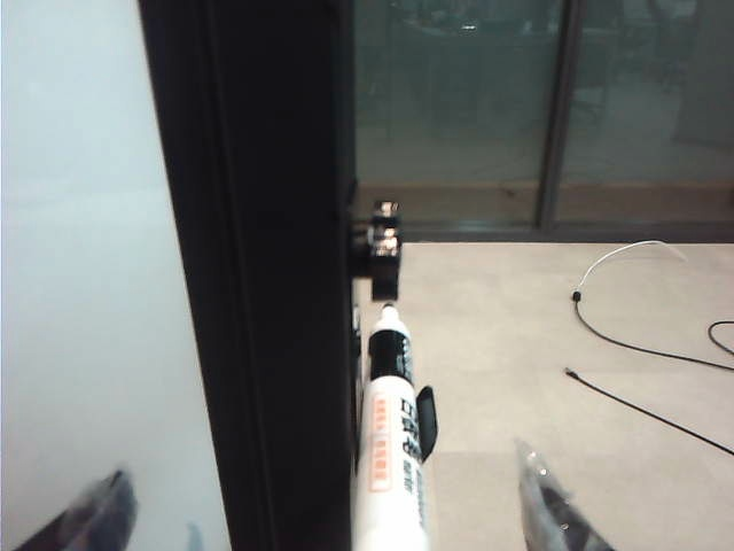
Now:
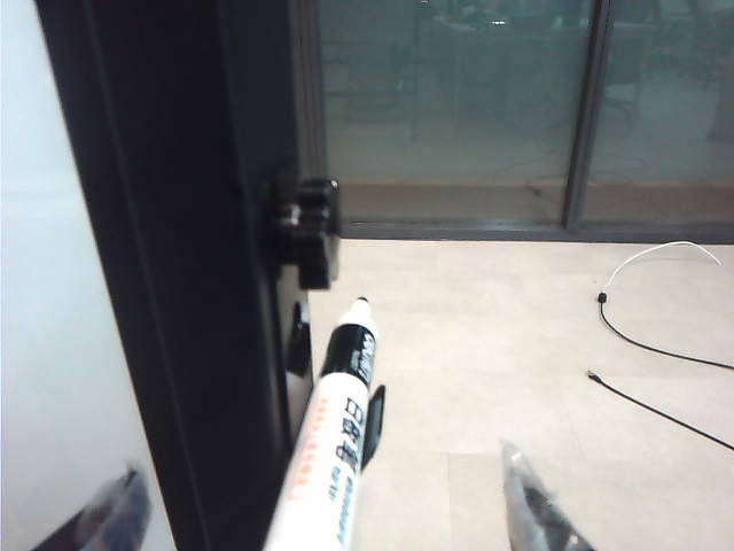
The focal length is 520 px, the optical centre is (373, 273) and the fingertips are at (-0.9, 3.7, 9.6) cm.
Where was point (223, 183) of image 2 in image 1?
[321, 209]
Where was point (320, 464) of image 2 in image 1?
[392, 459]
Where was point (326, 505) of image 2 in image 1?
[406, 496]
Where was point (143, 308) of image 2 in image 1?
[231, 317]
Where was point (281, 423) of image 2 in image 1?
[352, 422]
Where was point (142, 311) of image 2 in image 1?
[229, 320]
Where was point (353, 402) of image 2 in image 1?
[407, 402]
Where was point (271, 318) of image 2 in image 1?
[349, 326]
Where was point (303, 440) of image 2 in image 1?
[368, 438]
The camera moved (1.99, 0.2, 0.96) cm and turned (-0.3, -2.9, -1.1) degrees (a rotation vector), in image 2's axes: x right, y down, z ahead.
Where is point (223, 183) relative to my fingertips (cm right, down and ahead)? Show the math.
Match in image 1: (321, 209)
Lens distortion: small
Without the rotation = (321, 209) rotated by (0.3, 2.9, 1.1) degrees = (349, 206)
Parallax in x = 349 - 223 = 126 px
Pixels from centre = 349 - 373 = -24 px
Depth = (focal length * move right - pixels from centre * move ahead) / parallax = (520 * 1.99 - (-24) * 0.96) / 126 = (1034.8 - (-23.04)) / 126 = 1057.84 / 126 = 8.4 cm
Right of the camera = (x - centre x) * depth / focal length = (223 - 373) * 8.4 / 520 = -2.4 cm
Down from the camera = (y - centre y) * depth / focal length = (183 - 273) * 8.4 / 520 = -1.5 cm
From the fingertips = (right, down, depth) - fingertips = (-2.4, -1.5, 8.4) - (-0.9, 3.7, 9.6) = (-1.5, -5.2, -1.2) cm
Between the fingers? no
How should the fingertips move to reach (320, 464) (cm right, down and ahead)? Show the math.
Match in image 1: (392, 459)
Lens distortion: small
Without the rotation = (392, 459) rotated by (0.3, 2.9, 1.1) degrees = (415, 457)
Parallax in x = 415 - 320 = 95 px
Pixels from centre = 415 - 373 = 42 px
Depth = (focal length * move right - pixels from centre * move ahead) / parallax = (520 * 1.99 - 42 * 0.96) / 95 = (1034.8 - 40.32) / 95 = 994.48 / 95 = 10.5 cm
Right of the camera = (x - centre x) * depth / focal length = (320 - 373) * 10.5 / 520 = -1.1 cm
Down from the camera = (y - centre y) * depth / focal length = (464 - 273) * 10.5 / 520 = 3.9 cm
From the fingertips = (right, down, depth) - fingertips = (-1.1, 3.9, 10.5) - (-0.9, 3.7, 9.6) = (-0.2, 0.2, 0.9) cm
Between the fingers? maybe
